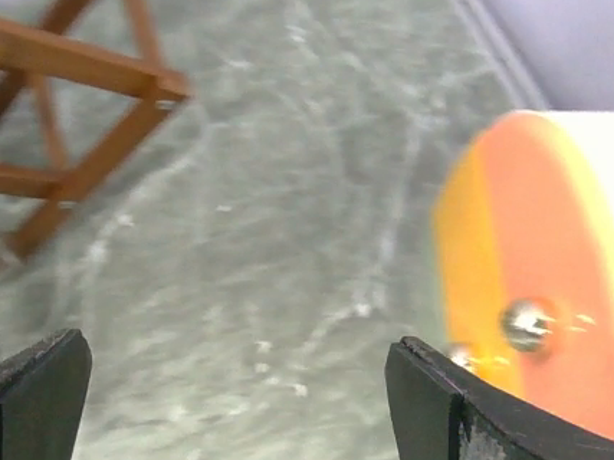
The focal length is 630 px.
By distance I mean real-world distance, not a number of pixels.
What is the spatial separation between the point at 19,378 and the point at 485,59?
0.537 m

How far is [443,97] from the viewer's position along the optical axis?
0.550m

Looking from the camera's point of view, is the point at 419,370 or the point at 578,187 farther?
the point at 578,187

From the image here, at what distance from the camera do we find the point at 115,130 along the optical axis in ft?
1.161

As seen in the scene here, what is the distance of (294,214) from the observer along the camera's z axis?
493 millimetres

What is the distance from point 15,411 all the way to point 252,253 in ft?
1.232

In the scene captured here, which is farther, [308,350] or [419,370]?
[308,350]

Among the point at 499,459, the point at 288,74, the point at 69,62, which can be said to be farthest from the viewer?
the point at 288,74

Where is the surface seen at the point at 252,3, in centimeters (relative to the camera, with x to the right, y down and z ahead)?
(-5.1, -20.6, 58.3)

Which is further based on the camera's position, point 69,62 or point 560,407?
point 69,62

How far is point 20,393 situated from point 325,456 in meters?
0.342

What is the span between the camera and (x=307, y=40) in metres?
0.567

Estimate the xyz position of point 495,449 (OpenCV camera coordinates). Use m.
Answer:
(0.024, 0.028, 0.081)

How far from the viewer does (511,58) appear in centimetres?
58.5

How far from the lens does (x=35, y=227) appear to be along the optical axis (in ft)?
1.318

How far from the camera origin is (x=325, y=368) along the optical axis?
0.442 meters

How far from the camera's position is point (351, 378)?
0.441 m

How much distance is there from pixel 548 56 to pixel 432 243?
223 mm

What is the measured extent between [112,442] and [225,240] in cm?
16.8

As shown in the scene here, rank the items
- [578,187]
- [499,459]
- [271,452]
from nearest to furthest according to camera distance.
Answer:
[499,459] < [578,187] < [271,452]

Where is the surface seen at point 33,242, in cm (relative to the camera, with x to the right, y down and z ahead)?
(-18.7, 0.8, 41.3)

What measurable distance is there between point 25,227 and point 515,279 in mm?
303

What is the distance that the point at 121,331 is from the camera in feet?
1.458
